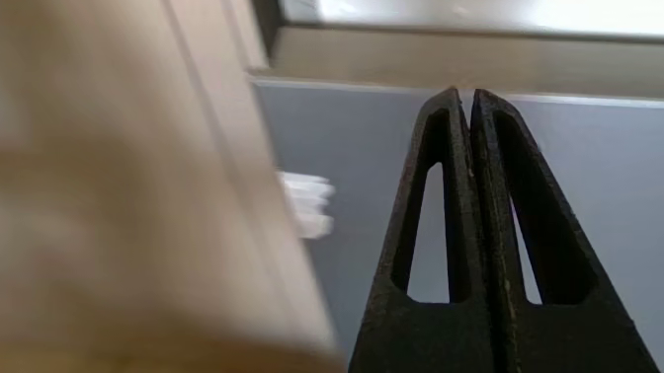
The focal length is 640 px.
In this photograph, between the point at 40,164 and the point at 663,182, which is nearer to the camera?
the point at 663,182

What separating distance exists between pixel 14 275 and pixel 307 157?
664 mm

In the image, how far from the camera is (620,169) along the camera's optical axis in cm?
42.5

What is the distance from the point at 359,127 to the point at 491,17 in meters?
0.122

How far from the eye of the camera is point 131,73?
0.583 m

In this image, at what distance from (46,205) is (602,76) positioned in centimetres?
65.4

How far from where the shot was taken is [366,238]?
1.813 feet

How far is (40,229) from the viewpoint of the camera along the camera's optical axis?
850mm

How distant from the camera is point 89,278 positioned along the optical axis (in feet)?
3.069

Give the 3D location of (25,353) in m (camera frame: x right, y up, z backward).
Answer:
(-0.532, -0.290, -1.215)

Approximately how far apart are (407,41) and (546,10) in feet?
0.326

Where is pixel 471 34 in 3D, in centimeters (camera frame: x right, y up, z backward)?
(10.1, 11.0, -44.3)

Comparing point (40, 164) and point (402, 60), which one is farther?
point (40, 164)

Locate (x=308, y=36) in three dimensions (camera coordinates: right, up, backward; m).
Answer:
(-0.016, 0.109, -0.458)

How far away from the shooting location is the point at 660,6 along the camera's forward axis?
15.48 inches

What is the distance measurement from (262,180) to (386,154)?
23.0cm

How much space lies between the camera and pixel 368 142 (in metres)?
0.460

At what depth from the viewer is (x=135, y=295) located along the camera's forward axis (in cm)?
94.8

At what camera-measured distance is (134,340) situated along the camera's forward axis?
1096 millimetres

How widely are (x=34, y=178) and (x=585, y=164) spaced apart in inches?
23.68

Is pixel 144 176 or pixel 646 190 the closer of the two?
pixel 646 190
